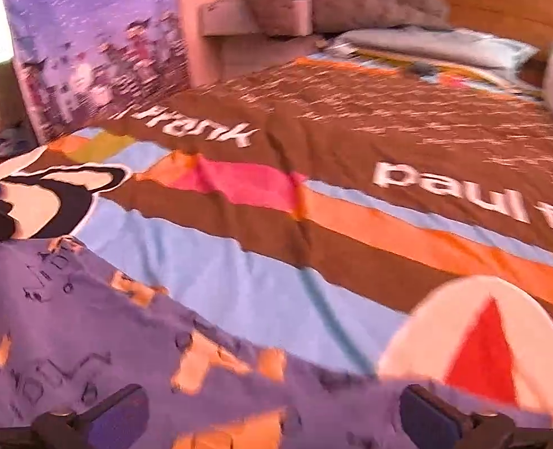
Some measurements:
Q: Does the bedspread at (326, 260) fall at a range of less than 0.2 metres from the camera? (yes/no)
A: no
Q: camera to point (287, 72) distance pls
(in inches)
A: 37.6 inches
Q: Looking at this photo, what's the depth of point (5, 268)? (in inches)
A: 9.6 inches
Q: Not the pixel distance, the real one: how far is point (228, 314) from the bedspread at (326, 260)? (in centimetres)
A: 8.8 centimetres
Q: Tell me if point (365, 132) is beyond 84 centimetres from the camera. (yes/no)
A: no
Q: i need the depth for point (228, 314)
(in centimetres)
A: 25.3 centimetres
